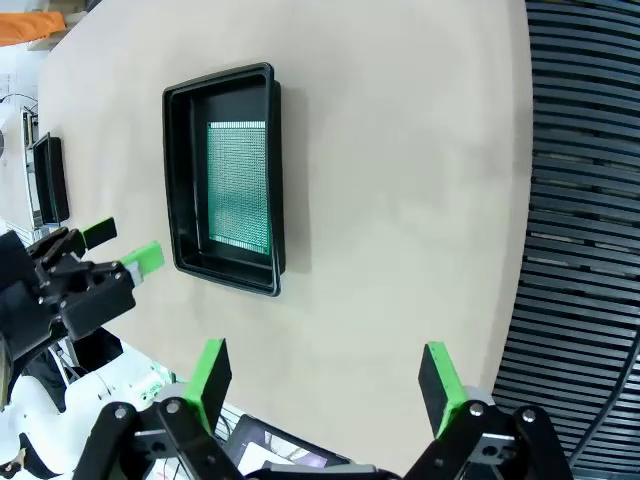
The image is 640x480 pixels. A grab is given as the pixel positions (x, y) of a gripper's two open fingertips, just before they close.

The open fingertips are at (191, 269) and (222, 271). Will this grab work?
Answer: No

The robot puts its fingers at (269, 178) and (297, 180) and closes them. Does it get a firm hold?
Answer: Yes

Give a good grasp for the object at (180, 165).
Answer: [[256, 171], [313, 161]]

